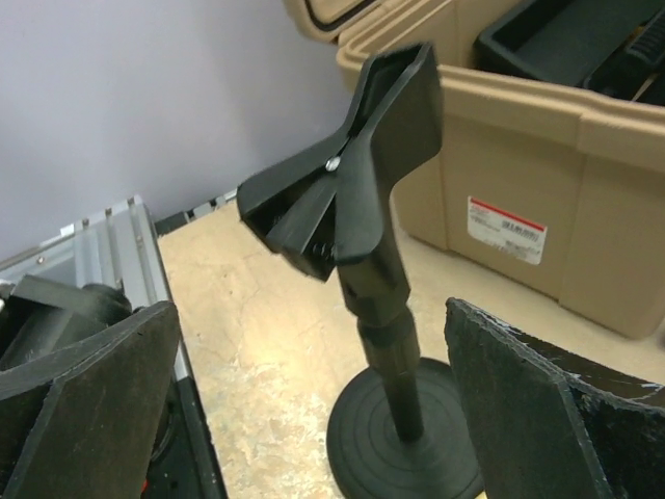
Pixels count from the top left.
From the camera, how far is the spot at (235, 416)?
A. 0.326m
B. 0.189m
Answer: A.
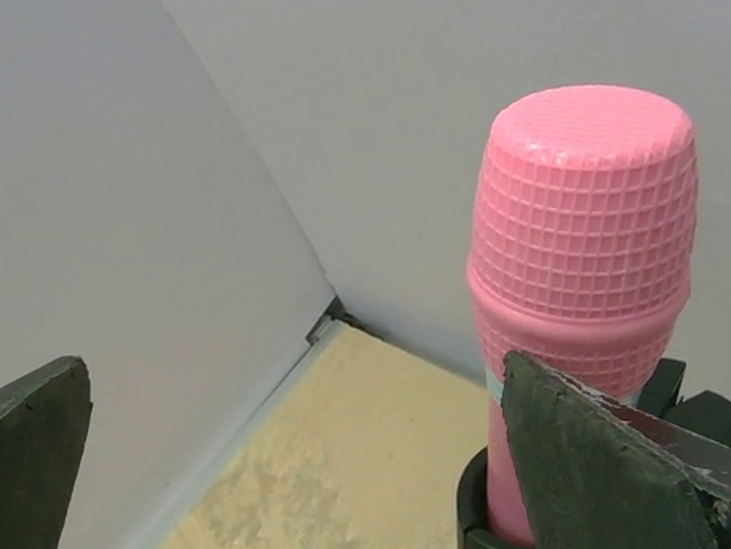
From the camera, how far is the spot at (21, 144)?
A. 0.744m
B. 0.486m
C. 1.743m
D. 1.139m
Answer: B.
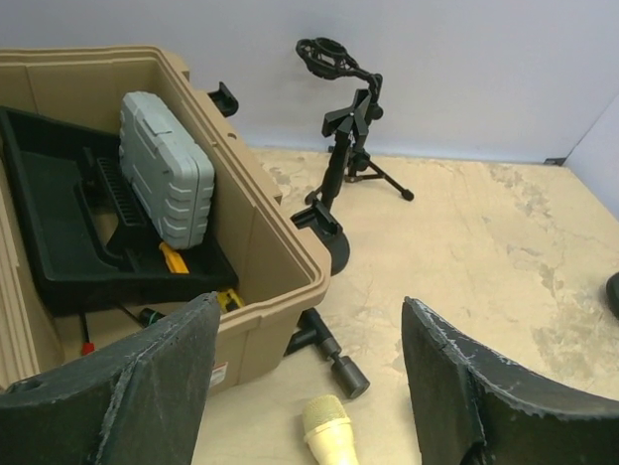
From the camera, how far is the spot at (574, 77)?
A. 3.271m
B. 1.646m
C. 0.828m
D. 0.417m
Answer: C.
